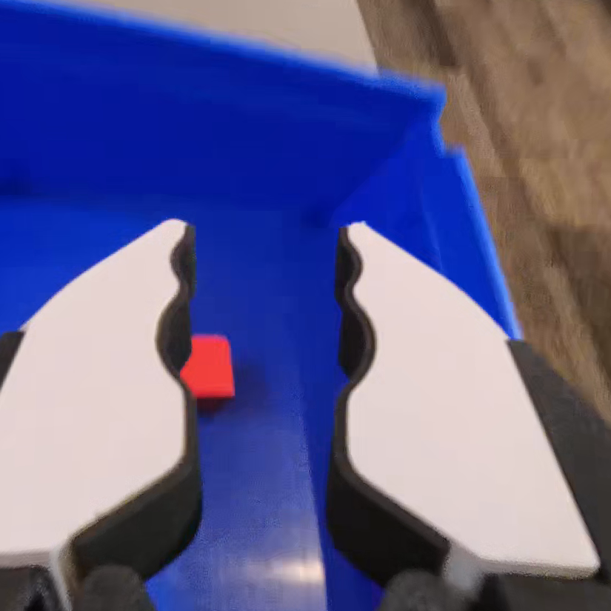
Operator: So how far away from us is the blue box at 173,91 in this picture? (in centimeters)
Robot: Approximately 24.9 cm.
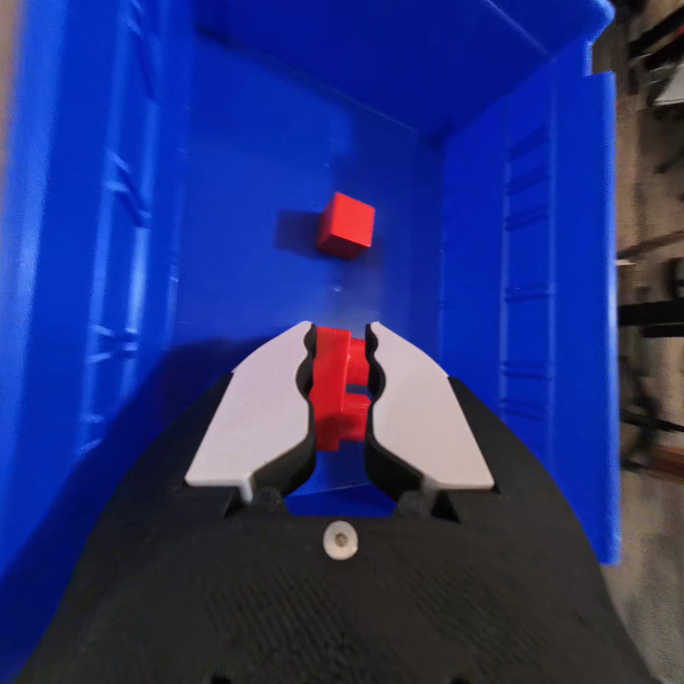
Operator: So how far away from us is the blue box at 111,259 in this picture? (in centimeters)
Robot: Approximately 8.1 cm.
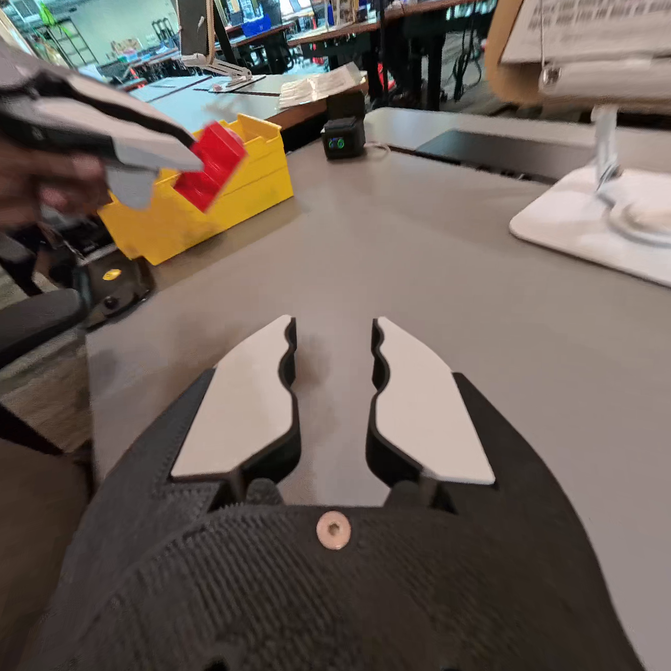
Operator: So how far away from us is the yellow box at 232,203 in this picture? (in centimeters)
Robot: Approximately 45.3 cm.
